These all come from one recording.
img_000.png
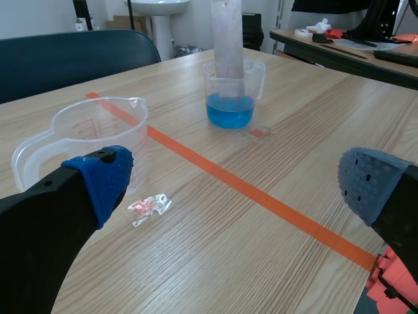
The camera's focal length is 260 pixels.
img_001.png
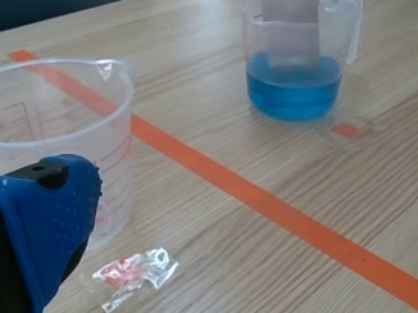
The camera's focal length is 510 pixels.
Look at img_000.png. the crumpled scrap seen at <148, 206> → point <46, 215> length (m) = 0.213
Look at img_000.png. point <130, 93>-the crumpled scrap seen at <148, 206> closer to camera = crumpled scrap seen at <148, 206>
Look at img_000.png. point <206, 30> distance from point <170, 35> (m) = 0.374
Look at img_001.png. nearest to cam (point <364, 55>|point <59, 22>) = point <364, 55>
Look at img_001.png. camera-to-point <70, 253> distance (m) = 0.104
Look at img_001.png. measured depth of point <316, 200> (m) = 0.327
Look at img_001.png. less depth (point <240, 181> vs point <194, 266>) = point <194, 266>
